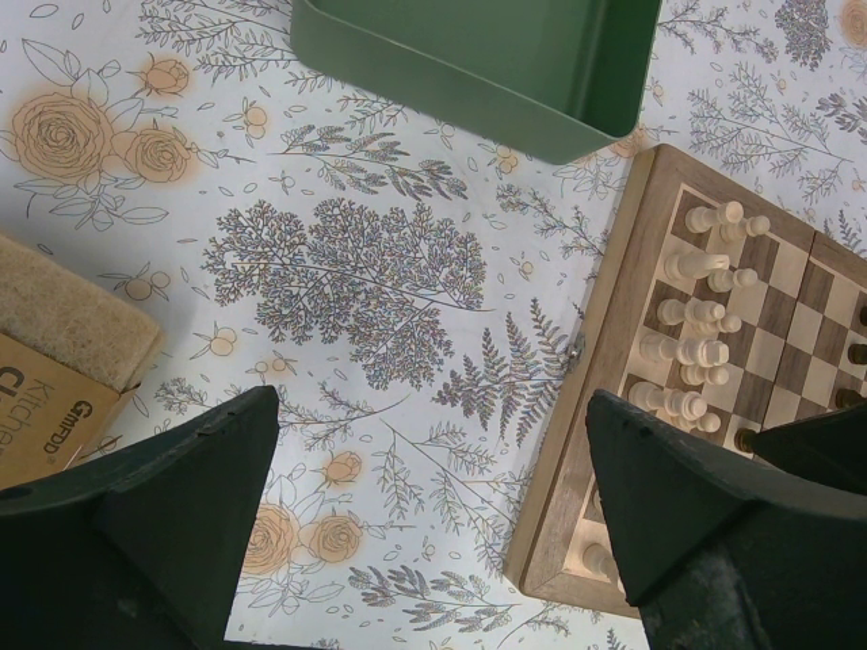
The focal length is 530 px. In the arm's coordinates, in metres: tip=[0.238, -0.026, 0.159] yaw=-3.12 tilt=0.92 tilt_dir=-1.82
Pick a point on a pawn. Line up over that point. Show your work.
Pawn: pixel (724, 280)
Spot straight below the gripper: (342, 365)
Offset right in the picture ≈ 0.233 m
Offset up in the picture ≈ 0.053 m
Picture right, in the arm's axes = (cos(yaw), sin(yaw)) = (cos(-3.12), sin(-3.12)) = (-1.000, -0.022)
Picture up, in the arm's axes = (-sin(yaw), cos(yaw)) = (0.022, -1.000)
Move = offset right · picture right + offset up · picture up = 0.233 · (-1.000, -0.022) + 0.053 · (0.022, -1.000) = (-0.232, -0.058) m
Target = tip + move = (0.238, -0.026) + (-0.232, -0.058) = (0.006, -0.084) m
Distance to move = √((-0.232)² + (-0.058)²) = 0.239 m
Lined up to begin with (within 0.02 m)? 0.239 ≥ 0.02, so no
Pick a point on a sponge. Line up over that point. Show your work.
Sponge: pixel (56, 312)
Spot straight below the gripper: (342, 365)
Offset right in the picture ≈ -0.119 m
Offset up in the picture ≈ 0.025 m
Picture right, in the arm's axes = (cos(yaw), sin(yaw)) = (cos(-3.12), sin(-3.12)) = (-1.000, -0.022)
Picture up, in the arm's axes = (-sin(yaw), cos(yaw)) = (0.022, -1.000)
Move = offset right · picture right + offset up · picture up = -0.119 · (-1.000, -0.022) + 0.025 · (0.022, -1.000) = (0.120, -0.022) m
Target = tip + move = (0.238, -0.026) + (0.120, -0.022) = (0.358, -0.048) m
Distance to move = √(0.120² + (-0.022)²) = 0.122 m
Lined up to begin with (within 0.02 m)? 0.122 ≥ 0.02, so no
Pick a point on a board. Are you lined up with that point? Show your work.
Board: pixel (787, 366)
Spot straight below the gripper: (342, 365)
Offset right in the picture ≈ 0.304 m
Offset up in the picture ≈ -0.003 m
Picture right, in the arm's axes = (cos(yaw), sin(yaw)) = (cos(-3.12), sin(-3.12)) = (-1.000, -0.022)
Picture up, in the arm's axes = (-sin(yaw), cos(yaw)) = (0.022, -1.000)
Move = offset right · picture right + offset up · picture up = 0.304 · (-1.000, -0.022) + (-0.003) · (0.022, -1.000) = (-0.304, -0.004) m
Target = tip + move = (0.238, -0.026) + (-0.304, -0.004) = (-0.066, -0.030) m
Distance to move = √((-0.304)² + (-0.004)²) = 0.304 m
Lined up (within 0.02 m)? 0.304 ≥ 0.02, so no
